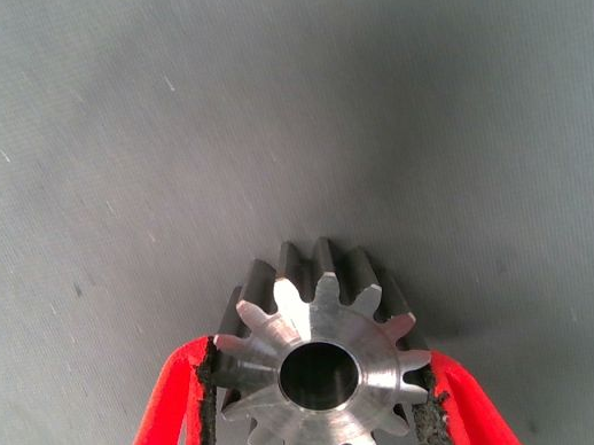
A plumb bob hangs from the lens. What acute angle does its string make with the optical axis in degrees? 14
